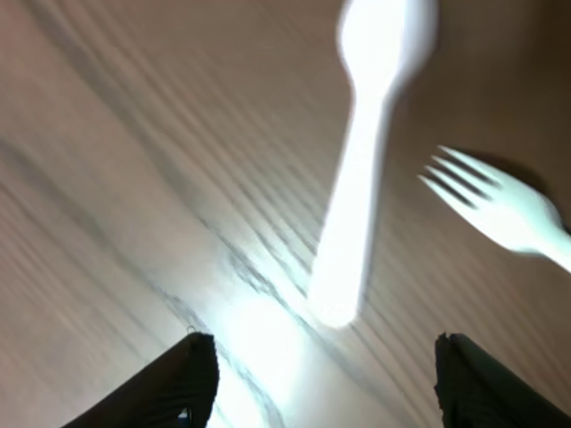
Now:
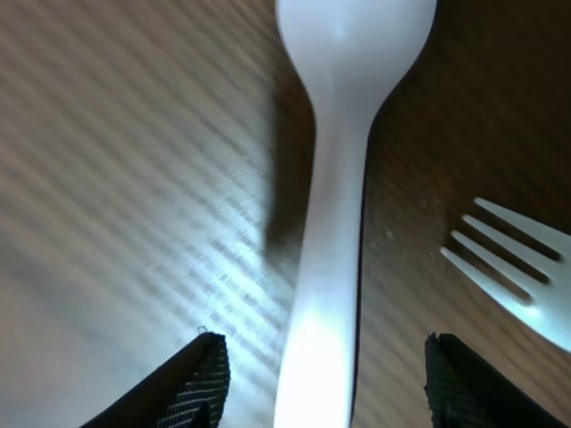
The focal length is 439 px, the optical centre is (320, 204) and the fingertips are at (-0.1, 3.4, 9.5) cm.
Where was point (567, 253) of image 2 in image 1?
[502, 182]
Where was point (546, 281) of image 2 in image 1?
[487, 198]
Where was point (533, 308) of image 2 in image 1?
[477, 213]
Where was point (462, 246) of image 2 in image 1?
[434, 174]
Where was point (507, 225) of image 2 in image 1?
[463, 163]
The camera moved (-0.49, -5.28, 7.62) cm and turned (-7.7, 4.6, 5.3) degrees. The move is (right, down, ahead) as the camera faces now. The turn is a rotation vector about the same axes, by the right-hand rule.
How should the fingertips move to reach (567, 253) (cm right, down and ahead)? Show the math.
Match in image 1: (502, 182)
Lens distortion: small
Corrected for the turn = (502, 182) rotated by (7.7, -4.6, -5.3) degrees = (459, 109)
Disparity in y = 109 − 253 = -144 px
Pixels from centre = 109 − 204 = -95 px
Depth = (focal length × move down − pixels from centre × move ahead) ÷ disparity = (439 × (-5.28) − (-95) × 7.62) ÷ (-144) = (-2317.92 − (-723.9)) ÷ (-144) = -1594.02 ÷ (-144) = 11.1 cm
Right of the camera = (x − centre x) × depth ÷ focal length = (567 − 320) × 11.1 ÷ 439 = 6.2 cm
Down from the camera = (y − centre y) × depth ÷ focal length = (253 − 204) × 11.1 ÷ 439 = 1.2 cm
From the fingertips = (right, down, depth) − fingertips = (6.2, 1.2, 11.1) − (-0.1, 3.4, 9.5) = (6.3, -2.2, 1.6) cm
Would closing now pinch that exact spot? no
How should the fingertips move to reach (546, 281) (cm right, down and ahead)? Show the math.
Match in image 1: (487, 198)
Lens distortion: small
Corrected for the turn = (487, 198) rotated by (7.7, -4.6, -5.3) degrees = (446, 126)
Disparity in y = 126 − 281 = -155 px
Pixels from centre = 126 − 204 = -78 px
Depth = (focal length × move down − pixels from centre × move ahead) ÷ disparity = (439 × (-5.28) − (-78) × 7.62) ÷ (-155) = (-2317.92 − (-594.36)) ÷ (-155) = -1723.56 ÷ (-155) = 11.1 cm
Right of the camera = (x − centre x) × depth ÷ focal length = (546 − 320) × 11.1 ÷ 439 = 5.7 cm
Down from the camera = (y − centre y) × depth ÷ focal length = (281 − 204) × 11.1 ÷ 439 = 1.9 cm
From the fingertips = (right, down, depth) − fingertips = (5.7, 1.9, 11.1) − (-0.1, 3.4, 9.5) = (5.8, -1.5, 1.6) cm
Would closing now pinch that exact spot? no
